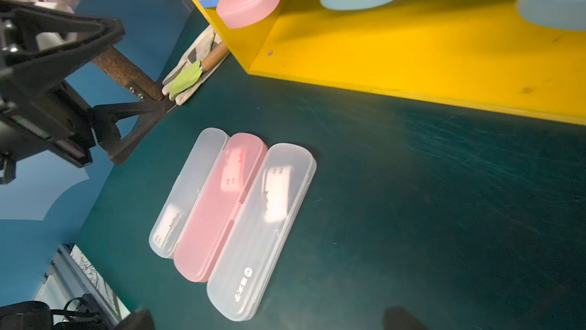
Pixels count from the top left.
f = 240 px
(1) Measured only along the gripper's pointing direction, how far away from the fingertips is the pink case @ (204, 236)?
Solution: approx. 0.228 meters
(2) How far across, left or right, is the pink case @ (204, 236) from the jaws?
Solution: left by 0.087 meters
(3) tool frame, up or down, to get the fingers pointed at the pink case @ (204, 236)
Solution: down
